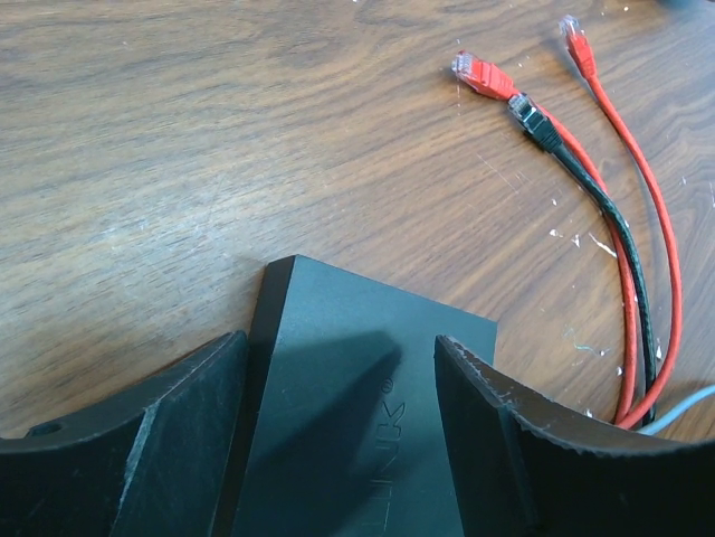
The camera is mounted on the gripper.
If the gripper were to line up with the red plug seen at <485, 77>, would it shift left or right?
right
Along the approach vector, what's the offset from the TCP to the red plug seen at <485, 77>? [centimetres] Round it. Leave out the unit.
15
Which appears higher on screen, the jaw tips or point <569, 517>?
the jaw tips
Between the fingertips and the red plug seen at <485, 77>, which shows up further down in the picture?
the fingertips
